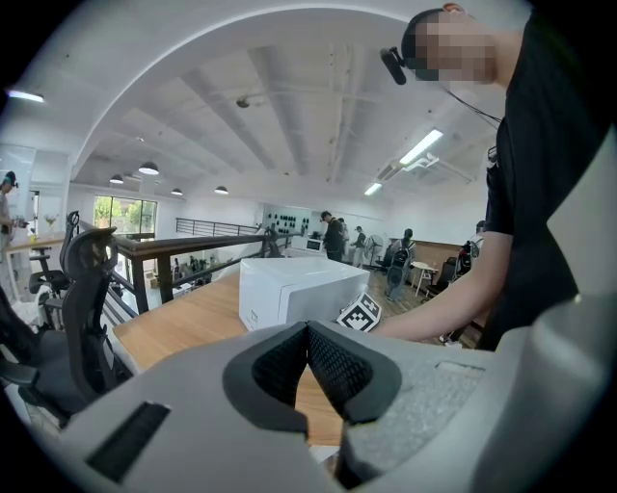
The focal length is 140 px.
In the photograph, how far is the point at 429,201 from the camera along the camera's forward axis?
134.67 inches

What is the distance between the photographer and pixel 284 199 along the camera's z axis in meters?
5.658

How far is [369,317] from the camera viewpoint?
0.279 m

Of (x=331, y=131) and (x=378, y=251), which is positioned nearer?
(x=331, y=131)

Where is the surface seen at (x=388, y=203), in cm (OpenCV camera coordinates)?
(320.5, -179.6, 523.7)

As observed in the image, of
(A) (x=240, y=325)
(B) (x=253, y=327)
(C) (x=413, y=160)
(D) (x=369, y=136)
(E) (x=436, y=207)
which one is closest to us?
(B) (x=253, y=327)

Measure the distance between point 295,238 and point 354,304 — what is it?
2.739 meters

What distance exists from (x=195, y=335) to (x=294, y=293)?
419 millimetres

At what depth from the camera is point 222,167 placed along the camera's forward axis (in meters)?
5.196

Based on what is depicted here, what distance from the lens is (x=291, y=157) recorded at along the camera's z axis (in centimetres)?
437.1

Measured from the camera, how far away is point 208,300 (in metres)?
0.627

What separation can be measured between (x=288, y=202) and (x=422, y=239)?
4.860 m

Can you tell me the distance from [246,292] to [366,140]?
12.945 ft

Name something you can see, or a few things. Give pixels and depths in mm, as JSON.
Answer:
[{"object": "microwave", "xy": [298, 288], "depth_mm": 340}, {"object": "railing", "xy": [198, 244], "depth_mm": 826}]

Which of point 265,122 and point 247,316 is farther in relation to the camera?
point 265,122

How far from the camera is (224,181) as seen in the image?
562.7 cm

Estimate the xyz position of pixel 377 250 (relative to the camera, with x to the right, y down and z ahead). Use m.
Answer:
(2.737, 0.079, 5.456)

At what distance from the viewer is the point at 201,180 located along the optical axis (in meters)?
5.467
